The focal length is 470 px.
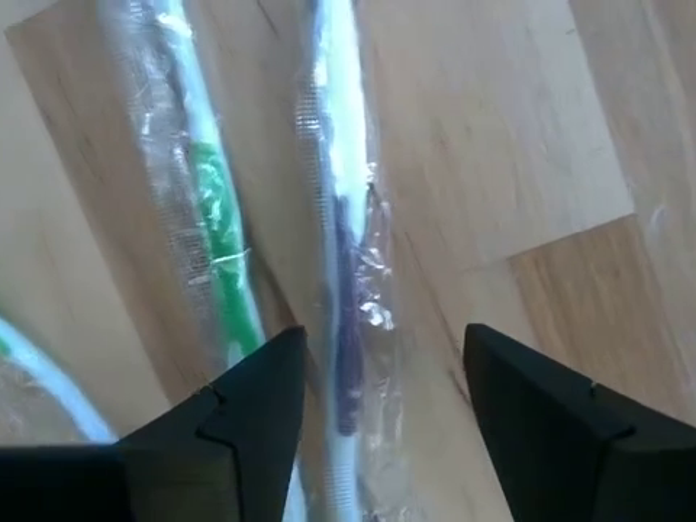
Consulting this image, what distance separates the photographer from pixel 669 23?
0.104 m

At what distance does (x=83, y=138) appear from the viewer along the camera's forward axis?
122 mm

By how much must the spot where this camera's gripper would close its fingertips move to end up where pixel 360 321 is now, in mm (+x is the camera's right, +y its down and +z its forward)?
(-8, -3, 9)

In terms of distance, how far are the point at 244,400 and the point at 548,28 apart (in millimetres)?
103

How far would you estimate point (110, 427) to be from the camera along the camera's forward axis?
0.433 ft

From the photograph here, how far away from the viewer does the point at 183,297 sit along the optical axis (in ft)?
0.408

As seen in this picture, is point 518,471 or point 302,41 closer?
point 518,471

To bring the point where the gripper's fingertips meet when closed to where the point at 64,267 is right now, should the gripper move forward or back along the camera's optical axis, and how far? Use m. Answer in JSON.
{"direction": "forward", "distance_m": 0.018}

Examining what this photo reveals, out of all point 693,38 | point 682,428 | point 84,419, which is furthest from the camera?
point 84,419

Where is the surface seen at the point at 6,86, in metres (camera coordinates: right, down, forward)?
(-0.089, -0.046, 0.122)

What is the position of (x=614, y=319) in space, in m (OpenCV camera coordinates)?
(0.065, 0.014, 0.114)

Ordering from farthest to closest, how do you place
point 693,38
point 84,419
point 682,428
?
point 84,419 > point 693,38 > point 682,428

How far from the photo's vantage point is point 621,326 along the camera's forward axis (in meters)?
0.114

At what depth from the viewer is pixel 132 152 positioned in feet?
0.396

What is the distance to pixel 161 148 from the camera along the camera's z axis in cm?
11.8

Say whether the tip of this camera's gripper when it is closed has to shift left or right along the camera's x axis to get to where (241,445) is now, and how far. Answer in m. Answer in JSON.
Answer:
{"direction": "left", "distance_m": 0.024}

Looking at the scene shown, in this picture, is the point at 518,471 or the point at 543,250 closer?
the point at 518,471

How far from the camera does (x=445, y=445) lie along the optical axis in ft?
0.405

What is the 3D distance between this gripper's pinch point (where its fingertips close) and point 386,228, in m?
0.028

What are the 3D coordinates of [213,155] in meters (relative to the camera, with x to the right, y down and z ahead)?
(-0.032, -0.025, 0.114)

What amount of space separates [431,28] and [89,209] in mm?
98

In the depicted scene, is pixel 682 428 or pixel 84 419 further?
pixel 84 419

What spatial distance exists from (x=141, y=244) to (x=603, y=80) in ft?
0.395

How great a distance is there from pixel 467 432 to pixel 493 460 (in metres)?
0.032

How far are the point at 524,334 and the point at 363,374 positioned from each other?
4.2 cm

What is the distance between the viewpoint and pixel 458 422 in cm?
12.2
